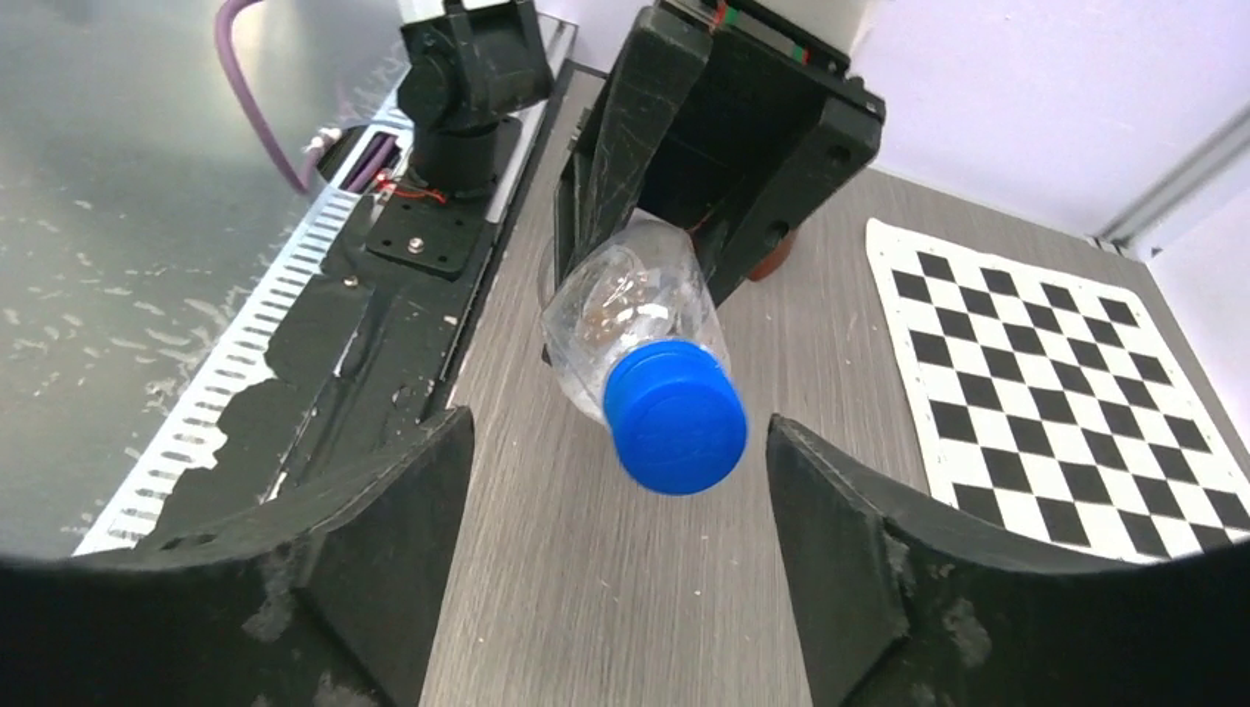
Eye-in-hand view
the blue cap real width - 28 mm
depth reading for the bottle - 164 mm
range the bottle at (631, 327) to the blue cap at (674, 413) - 37 mm
